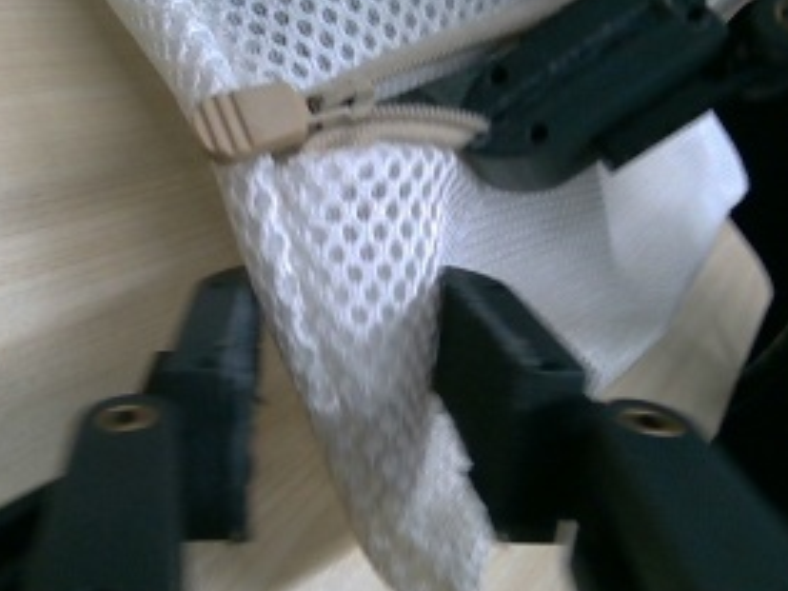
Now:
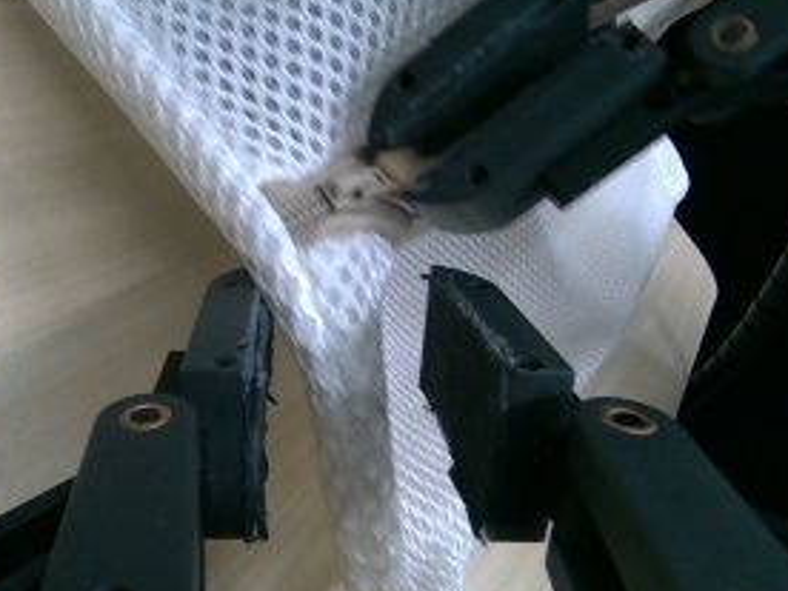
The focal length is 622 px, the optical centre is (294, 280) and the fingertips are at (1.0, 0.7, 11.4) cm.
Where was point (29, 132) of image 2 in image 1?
[70, 73]
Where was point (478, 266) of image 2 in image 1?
[531, 233]
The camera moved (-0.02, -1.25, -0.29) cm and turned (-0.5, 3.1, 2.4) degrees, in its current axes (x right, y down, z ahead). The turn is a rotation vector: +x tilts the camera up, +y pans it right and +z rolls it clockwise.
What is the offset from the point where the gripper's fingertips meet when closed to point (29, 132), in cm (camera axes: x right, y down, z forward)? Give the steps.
Match in image 1: (70, 73)
Lens distortion: small
Without the rotation = (70, 73) rotated by (0.5, -3.1, -2.4) degrees = (22, 73)
Parallax in y = 73 - 132 = -59 px
Pixels from centre = 73 - 280 = -207 px
Depth = (focal length × move down - pixels from centre × move ahead) / parallax = (622 × (-1.25) - (-207) × (-0.29)) / (-59) = (-777.5 - 60.03) / (-59) = -837.53 / (-59) = 14.2 cm
Right of the camera = (x - centre x) × depth / focal length = (29 - 294) × 14.2 / 622 = -6.0 cm
Down from the camera = (y - centre y) × depth / focal length = (132 - 280) × 14.2 / 622 = -3.4 cm
Offset = (right, down, depth) - fingertips = (-6.0, -3.4, 14.2) - (1.0, 0.7, 11.4) = (-7.0, -4.1, 2.8) cm
Between the fingers? no
